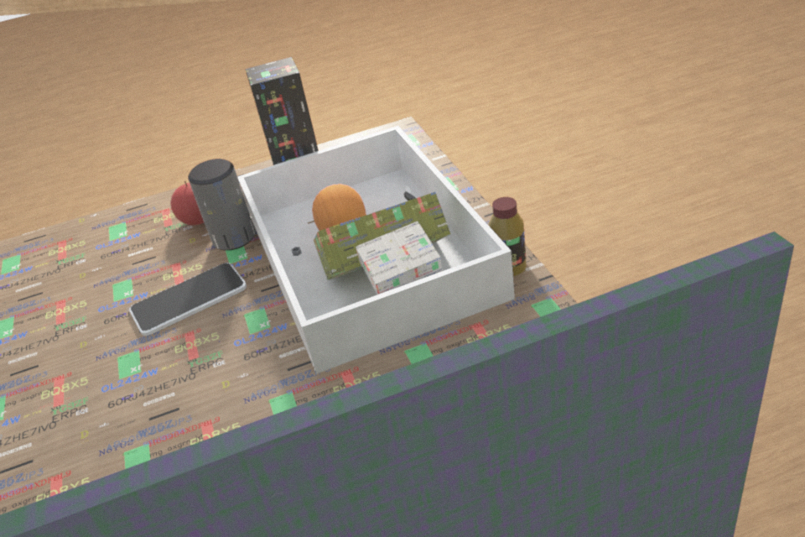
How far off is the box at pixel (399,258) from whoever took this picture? around 90.6cm
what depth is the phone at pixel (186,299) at around 102.8cm
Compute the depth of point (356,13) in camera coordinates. around 397.5cm
